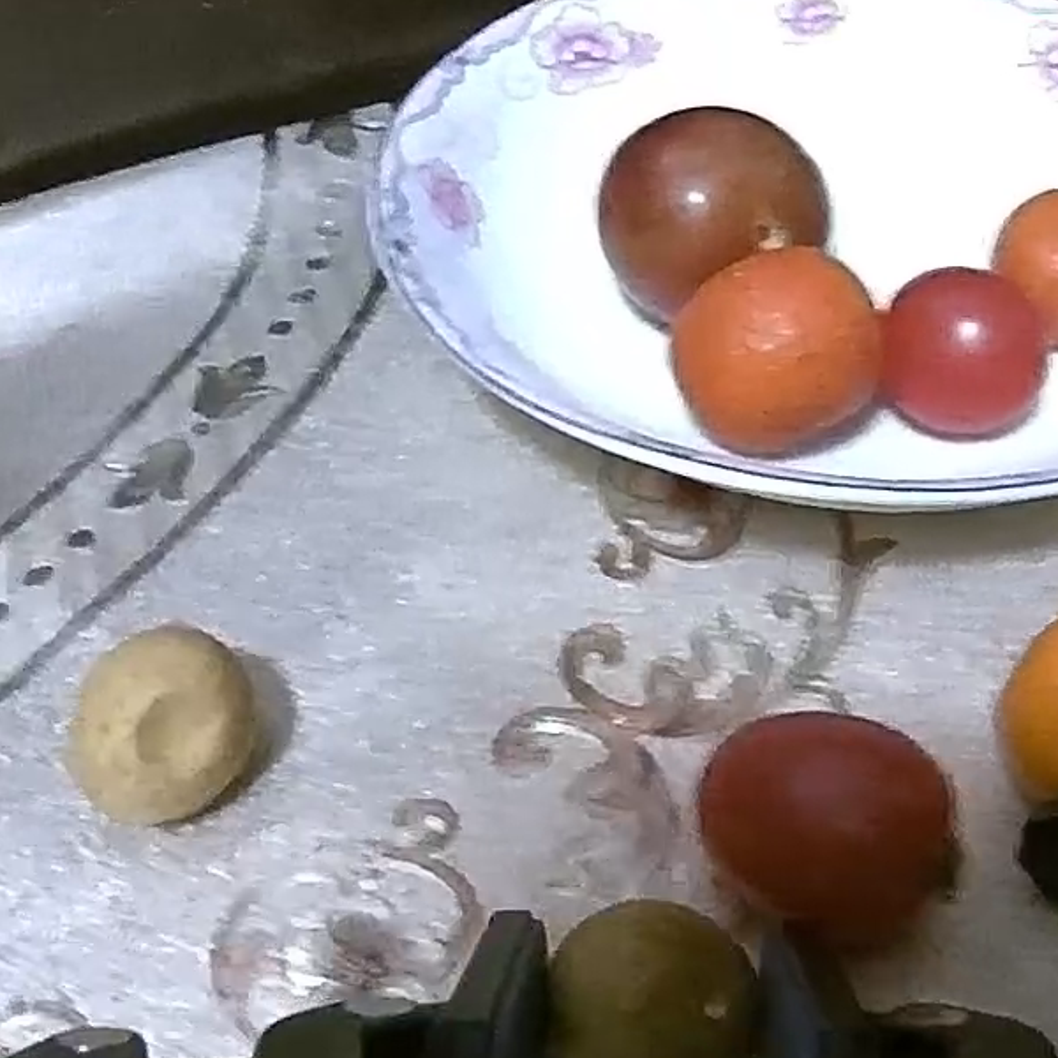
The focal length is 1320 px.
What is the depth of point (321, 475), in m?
0.22
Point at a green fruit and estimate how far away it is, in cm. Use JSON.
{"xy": [648, 983], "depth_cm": 14.1}
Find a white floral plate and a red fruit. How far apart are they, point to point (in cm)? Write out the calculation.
White floral plate: pixel (942, 99), depth ≈ 27.8 cm
Red fruit: pixel (961, 339), depth ≈ 20.5 cm
Gap across the image ≈ 7.7 cm
Depth gap = 27.8 - 20.5 = 7.3 cm
Straight-line distance = √(gap across the image² + depth gap²) = √(7.7² + 7.3²) = 10.6 cm
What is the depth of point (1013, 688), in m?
0.18
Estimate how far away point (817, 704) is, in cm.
19.6
